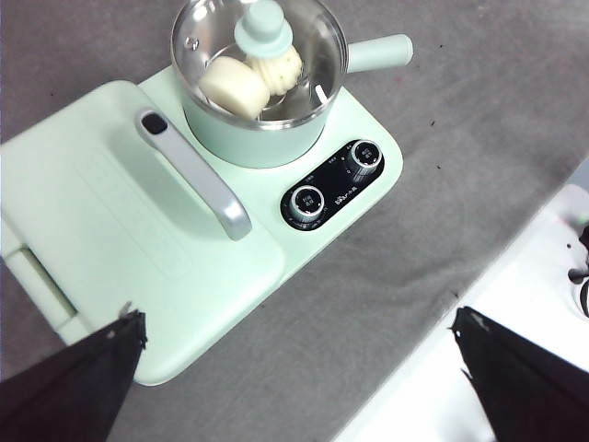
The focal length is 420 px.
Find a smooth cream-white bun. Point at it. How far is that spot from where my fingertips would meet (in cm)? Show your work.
Where the fingertips would meet: pixel (304, 321), depth ≈ 12.3 cm
Smooth cream-white bun: pixel (236, 87), depth ≈ 37.0 cm
Ahead = object depth − fingertip depth = 37.0 − 12.3 = 24.7 cm
Right of the fingertips ≈ -5.9 cm
Down from the fingertips ≈ -14.9 cm
Distance = √(ahead² + right² + down²) = √(24.7² + (-5.9)² + (-14.9)²) = 29.4 cm
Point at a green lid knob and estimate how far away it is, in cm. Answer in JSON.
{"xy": [263, 29], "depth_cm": 33.8}
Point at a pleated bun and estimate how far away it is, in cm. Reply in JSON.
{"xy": [276, 66], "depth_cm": 37.3}
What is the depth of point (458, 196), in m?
0.522
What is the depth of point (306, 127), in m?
0.382
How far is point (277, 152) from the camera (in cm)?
40.7
